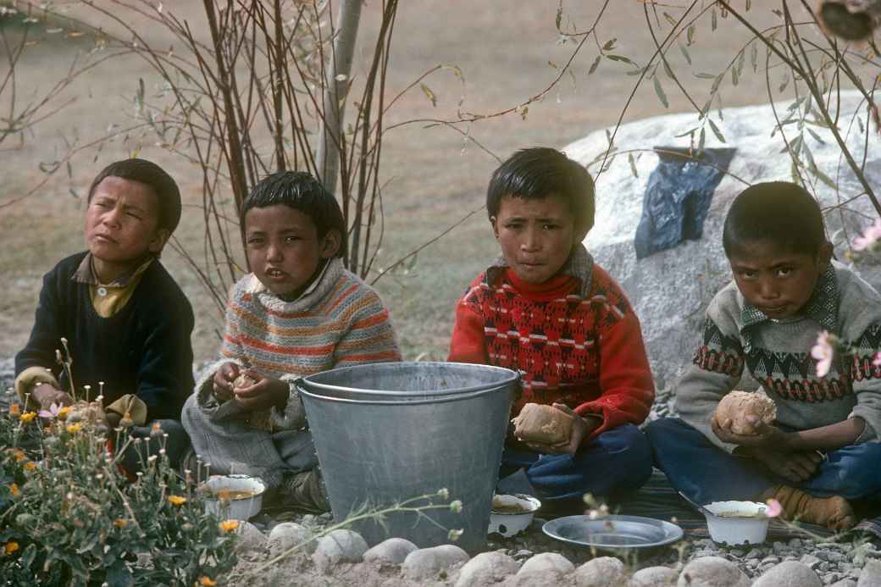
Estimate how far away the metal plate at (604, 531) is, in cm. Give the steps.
Endpoints: (542, 532), (684, 532)
Real size ≈ 33.9 cm
Apparent size = 684 - 542 = 142 px
Focal length ≈ 2330 px
Depth = focal length * real size / apparent size = 2330 * 33.9 / 142 = 556.2 cm
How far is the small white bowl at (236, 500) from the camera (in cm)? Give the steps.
Endpoints: (200, 489), (265, 489)
Real size ≈ 17.0 cm
Apparent size = 265 - 200 = 65 px
Depth = focal length * real size / apparent size = 2330 * 17.0 / 65 = 609.4 cm
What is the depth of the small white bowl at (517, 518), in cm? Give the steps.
Endpoints: (491, 508), (540, 508)
Real size ≈ 12.1 cm
Apparent size = 540 - 491 = 49 px
Depth = focal length * real size / apparent size = 2330 * 12.1 / 49 = 575.4 cm
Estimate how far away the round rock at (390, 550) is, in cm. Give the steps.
Endpoints: (368, 549), (417, 549)
Real size ≈ 10.5 cm
Apparent size = 417 - 368 = 49 px
Depth = focal length * real size / apparent size = 2330 * 10.5 / 49 = 499.3 cm
